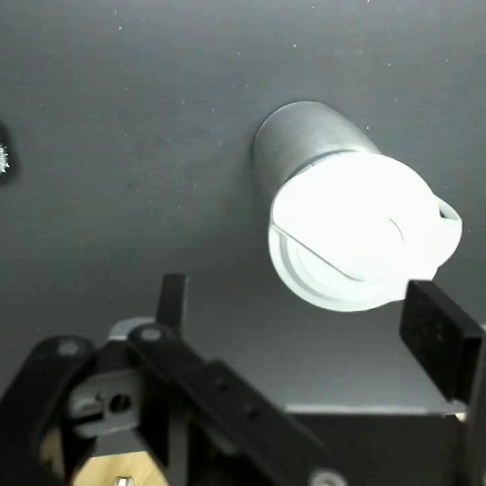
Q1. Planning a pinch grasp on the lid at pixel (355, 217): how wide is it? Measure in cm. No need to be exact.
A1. 8 centimetres wide.

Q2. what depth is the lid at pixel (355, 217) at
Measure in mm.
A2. The lid at pixel (355, 217) sits about 247 millimetres away.

